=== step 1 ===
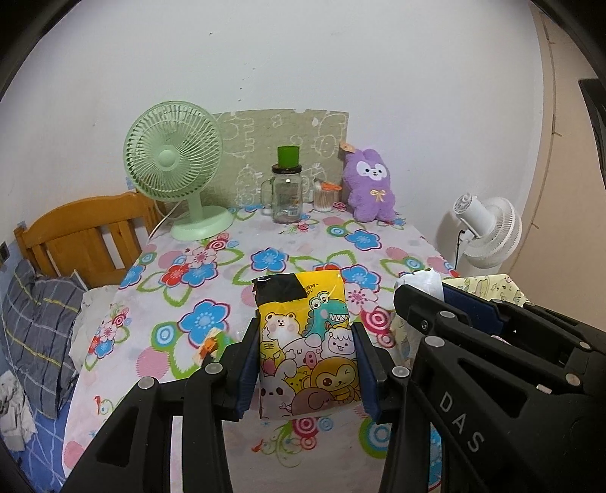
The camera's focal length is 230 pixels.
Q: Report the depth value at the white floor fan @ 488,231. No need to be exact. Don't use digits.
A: Twenty-five inches.
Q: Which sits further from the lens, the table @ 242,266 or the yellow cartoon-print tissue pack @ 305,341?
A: The table.
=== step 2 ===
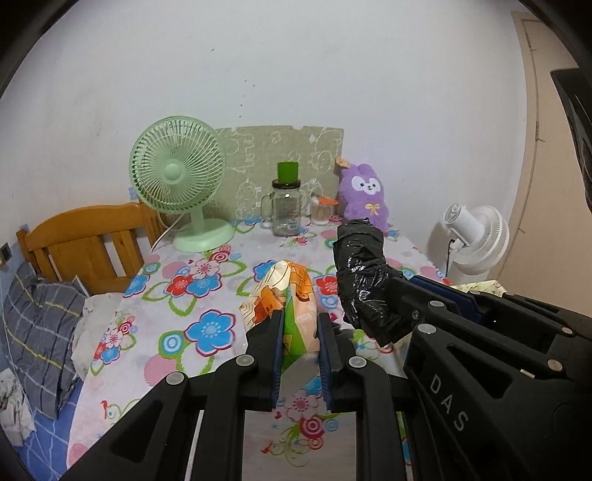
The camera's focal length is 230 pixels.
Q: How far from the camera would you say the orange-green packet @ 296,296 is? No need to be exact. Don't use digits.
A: Five inches.
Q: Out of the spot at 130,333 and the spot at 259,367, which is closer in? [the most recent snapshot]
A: The spot at 259,367.
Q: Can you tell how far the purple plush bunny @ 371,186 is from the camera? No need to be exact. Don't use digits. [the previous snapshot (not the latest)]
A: Twenty-two inches.
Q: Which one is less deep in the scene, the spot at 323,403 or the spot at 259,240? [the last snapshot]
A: The spot at 323,403.
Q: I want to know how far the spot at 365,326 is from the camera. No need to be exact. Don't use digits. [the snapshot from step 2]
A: Five inches.
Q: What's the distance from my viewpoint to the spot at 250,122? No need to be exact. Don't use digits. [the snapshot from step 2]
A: Twenty-one inches.
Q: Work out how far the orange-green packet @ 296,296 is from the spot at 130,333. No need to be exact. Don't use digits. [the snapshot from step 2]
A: Fourteen inches.
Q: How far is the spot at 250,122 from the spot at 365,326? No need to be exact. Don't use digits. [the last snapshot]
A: Twenty-four inches.
